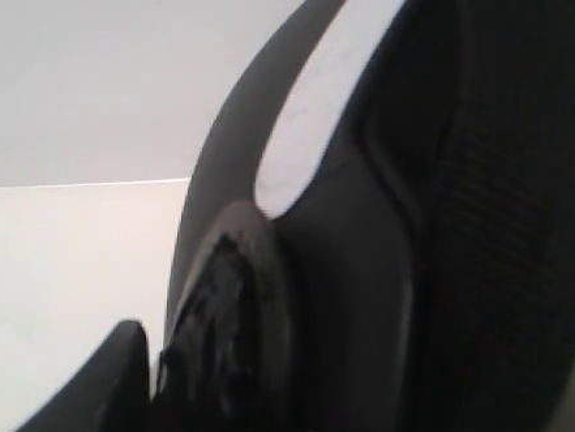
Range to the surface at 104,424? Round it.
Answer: 8 centimeters
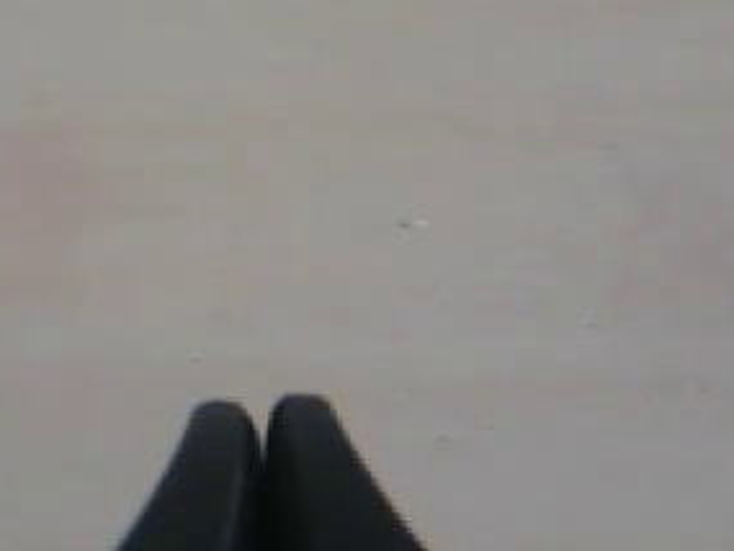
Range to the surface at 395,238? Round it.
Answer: 43 centimeters
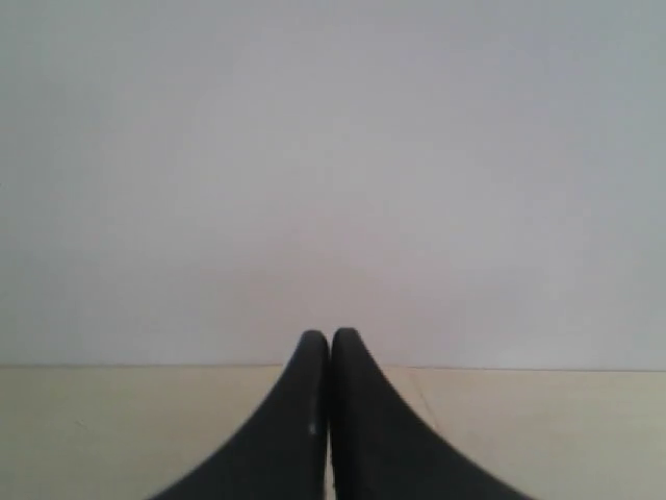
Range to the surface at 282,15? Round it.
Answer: 48 centimeters
